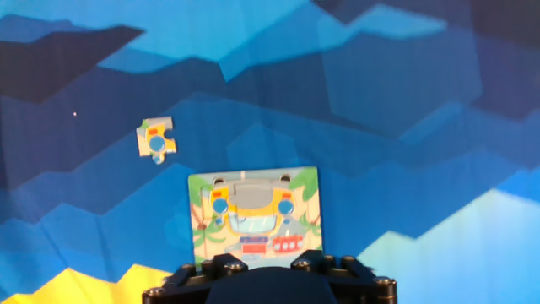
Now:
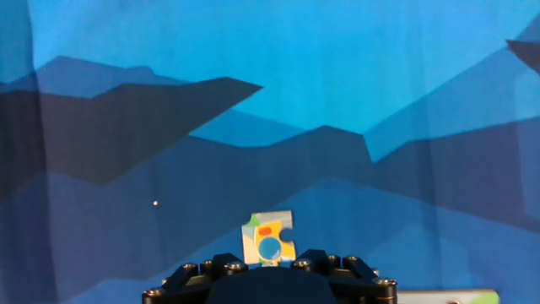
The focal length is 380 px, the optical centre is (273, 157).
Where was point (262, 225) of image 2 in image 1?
[151, 127]
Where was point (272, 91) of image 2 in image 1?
[154, 33]
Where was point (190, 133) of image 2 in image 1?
[97, 65]
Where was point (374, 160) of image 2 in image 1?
[226, 79]
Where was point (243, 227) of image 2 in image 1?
[137, 129]
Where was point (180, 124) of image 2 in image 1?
[91, 58]
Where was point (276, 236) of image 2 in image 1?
[161, 135]
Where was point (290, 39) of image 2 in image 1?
out of view
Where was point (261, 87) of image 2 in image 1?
[145, 30]
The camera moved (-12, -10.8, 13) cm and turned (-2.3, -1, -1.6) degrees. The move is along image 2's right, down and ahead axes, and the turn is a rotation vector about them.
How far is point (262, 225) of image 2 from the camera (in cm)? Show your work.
In image 1: (151, 127)
Lens distortion: small
With the camera's turn undone = (151, 127) rotated by (2.3, 1, 1.6) degrees = (159, 108)
Shift in y = 108 - 225 = -117 px
Pixels from centre = 108 - 157 = -49 px
Depth = (focal length · move down - pixels from centre · move ahead) / shift = (380 · (-10.8) - (-49) · 13) / (-117) = (-4104 - (-637)) / (-117) = -3467 / (-117) = 29.6 cm
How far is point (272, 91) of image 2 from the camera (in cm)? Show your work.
In image 1: (154, 33)
Lens distortion: small
With the camera's turn undone = (154, 33) rotated by (2.3, 1, 1.6) degrees = (163, 13)
Shift in x = 163 - 272 = -109 px
Pixels from centre = 163 - 273 = -110 px
Depth = (focal length · move right - pixels from centre · move ahead) / shift = (380 · (-12) - (-110) · 13) / (-109) = (-4560 - (-1430)) / (-109) = -3130 / (-109) = 28.7 cm
